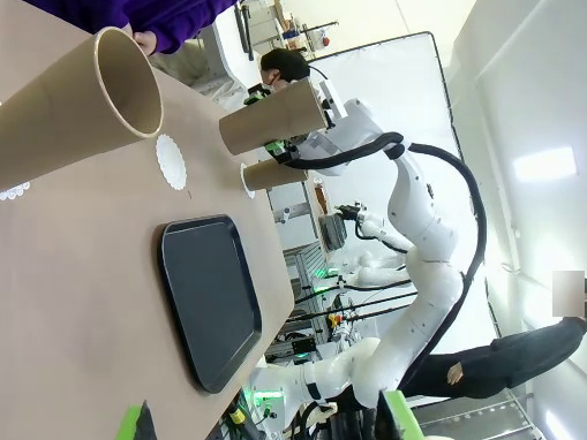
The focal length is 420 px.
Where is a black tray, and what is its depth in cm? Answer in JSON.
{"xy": [203, 265], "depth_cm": 69.3}
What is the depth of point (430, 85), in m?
3.16
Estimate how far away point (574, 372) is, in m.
2.56
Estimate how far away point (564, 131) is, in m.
2.35
